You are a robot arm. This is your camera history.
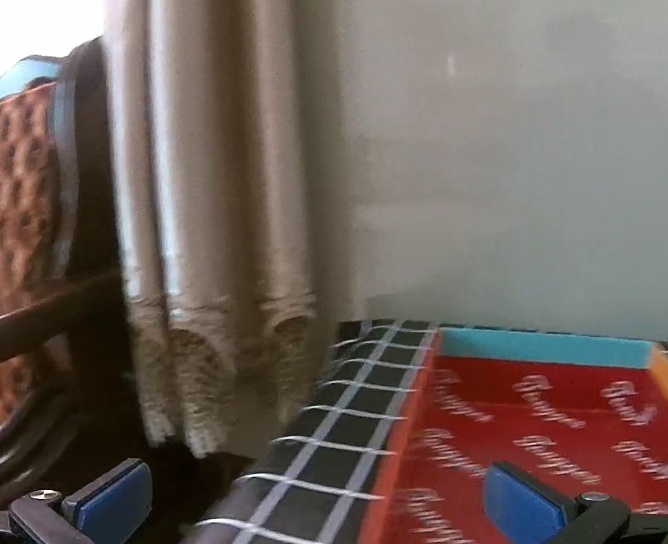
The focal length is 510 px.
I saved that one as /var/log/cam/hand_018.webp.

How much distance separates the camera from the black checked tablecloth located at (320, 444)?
around 0.320 m
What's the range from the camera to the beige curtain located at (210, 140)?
around 0.521 m
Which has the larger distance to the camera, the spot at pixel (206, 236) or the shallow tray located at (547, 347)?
the spot at pixel (206, 236)
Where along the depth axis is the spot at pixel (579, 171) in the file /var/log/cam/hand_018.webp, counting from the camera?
around 0.507 m
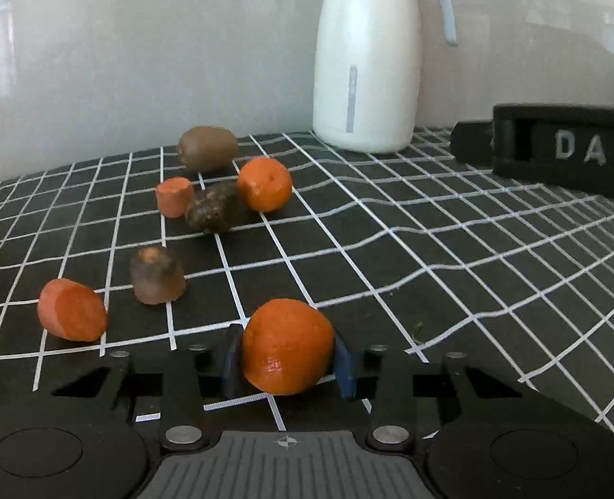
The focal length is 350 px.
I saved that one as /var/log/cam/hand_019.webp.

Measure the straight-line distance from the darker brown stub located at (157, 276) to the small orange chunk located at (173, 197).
around 0.099 m
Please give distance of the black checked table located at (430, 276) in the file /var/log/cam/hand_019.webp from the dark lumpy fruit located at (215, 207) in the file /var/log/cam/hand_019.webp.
around 0.146 m
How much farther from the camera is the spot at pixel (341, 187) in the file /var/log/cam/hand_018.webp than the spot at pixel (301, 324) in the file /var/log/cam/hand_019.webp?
0.479 m
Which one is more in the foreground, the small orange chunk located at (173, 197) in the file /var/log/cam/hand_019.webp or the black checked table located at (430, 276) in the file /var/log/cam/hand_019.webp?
the black checked table
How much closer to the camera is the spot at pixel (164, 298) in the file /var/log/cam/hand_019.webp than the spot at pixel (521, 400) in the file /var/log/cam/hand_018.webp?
0.169 m
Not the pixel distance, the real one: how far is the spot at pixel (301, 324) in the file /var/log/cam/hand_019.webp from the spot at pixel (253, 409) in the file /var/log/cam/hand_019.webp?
around 0.047 m
